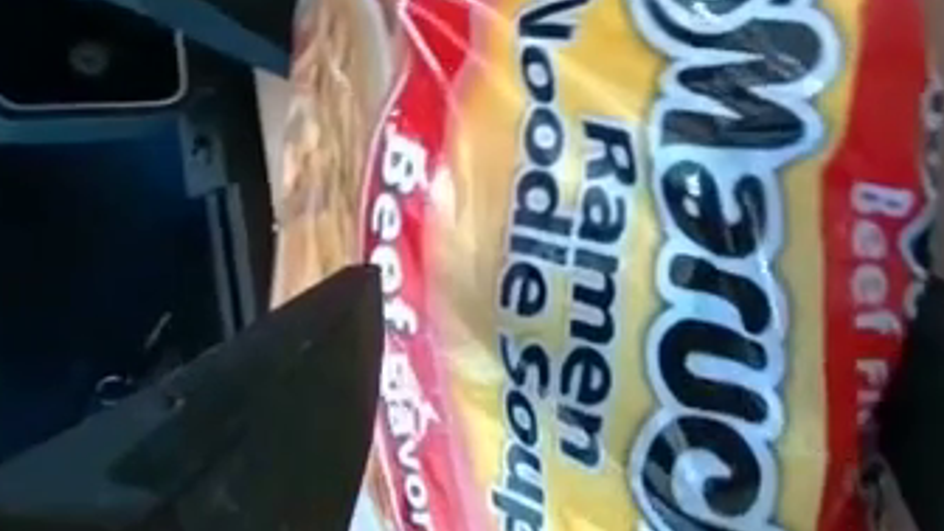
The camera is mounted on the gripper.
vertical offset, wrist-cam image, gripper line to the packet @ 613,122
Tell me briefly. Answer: Should be 2.7 centimeters up.
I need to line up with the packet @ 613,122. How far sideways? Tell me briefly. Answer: From here, 0.3 centimeters to the left.
